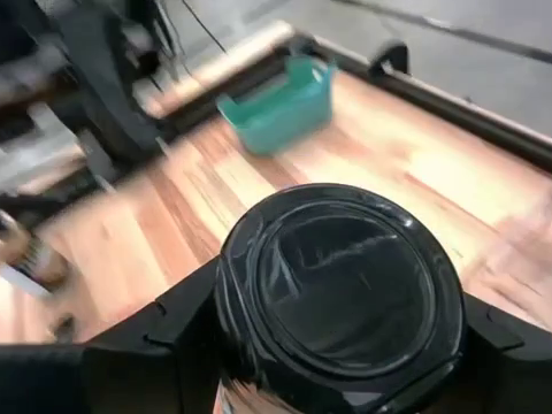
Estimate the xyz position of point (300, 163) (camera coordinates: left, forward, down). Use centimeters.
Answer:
(-3.3, 50.7, -5.8)

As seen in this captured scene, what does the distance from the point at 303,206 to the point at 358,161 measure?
1.402ft

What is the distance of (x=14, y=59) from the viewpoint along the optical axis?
17.2 cm

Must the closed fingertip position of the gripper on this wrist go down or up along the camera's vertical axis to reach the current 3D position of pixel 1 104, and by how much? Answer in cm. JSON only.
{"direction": "up", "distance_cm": 6.8}

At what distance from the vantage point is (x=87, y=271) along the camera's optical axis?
19.17 inches

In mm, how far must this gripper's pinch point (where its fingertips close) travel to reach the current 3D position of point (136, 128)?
107

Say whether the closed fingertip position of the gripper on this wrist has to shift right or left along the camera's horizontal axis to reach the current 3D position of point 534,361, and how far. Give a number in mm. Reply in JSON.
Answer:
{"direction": "right", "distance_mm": 25}

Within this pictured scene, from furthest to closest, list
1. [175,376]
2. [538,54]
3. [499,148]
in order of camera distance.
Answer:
[538,54]
[499,148]
[175,376]

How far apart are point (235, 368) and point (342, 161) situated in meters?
0.44

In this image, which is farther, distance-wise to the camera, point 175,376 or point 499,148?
point 499,148

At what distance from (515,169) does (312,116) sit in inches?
10.15

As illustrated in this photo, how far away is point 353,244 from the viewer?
0.07 metres

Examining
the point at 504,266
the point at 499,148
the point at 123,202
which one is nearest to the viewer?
the point at 504,266

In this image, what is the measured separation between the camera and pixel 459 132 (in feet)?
1.53

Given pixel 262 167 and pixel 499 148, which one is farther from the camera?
pixel 262 167

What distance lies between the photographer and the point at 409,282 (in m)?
0.06

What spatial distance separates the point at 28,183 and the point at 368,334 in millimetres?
748

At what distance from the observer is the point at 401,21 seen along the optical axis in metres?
2.38

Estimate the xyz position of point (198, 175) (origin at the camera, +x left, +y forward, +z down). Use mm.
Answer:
(115, 551, -47)

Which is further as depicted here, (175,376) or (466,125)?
(466,125)

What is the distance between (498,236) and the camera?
1.205ft

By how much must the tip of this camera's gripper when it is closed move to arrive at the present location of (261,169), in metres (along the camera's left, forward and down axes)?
(0.030, 0.412, -0.071)

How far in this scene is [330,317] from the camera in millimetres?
58

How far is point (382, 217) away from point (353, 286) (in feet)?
0.05

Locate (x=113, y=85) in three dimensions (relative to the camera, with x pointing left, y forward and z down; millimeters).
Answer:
(74, 168, -55)

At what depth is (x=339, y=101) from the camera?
0.57 m

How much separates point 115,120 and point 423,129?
0.42 meters
